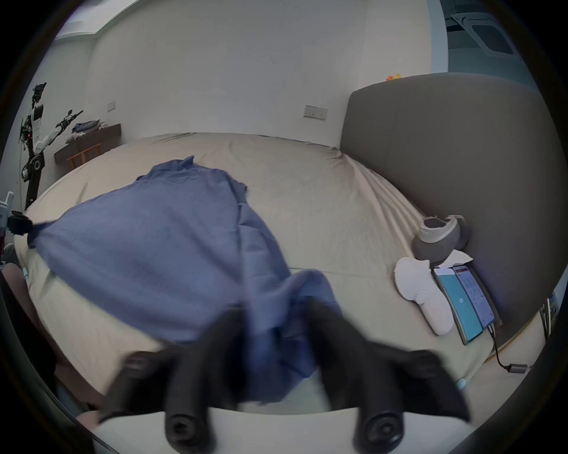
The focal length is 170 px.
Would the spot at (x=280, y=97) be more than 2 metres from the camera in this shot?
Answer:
no
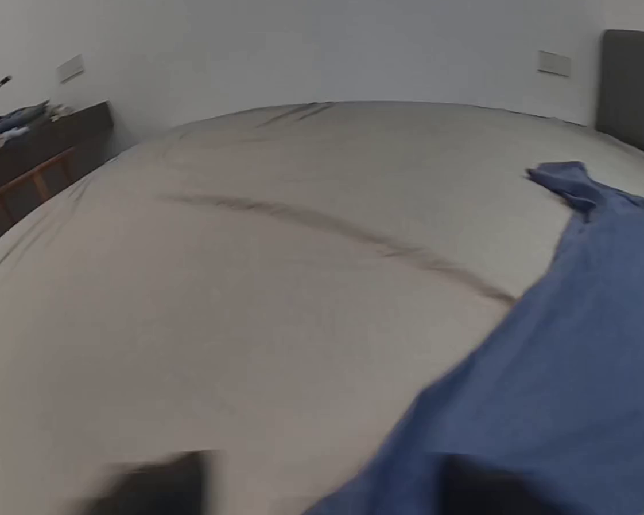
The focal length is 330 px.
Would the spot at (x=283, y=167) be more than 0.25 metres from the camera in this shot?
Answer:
yes
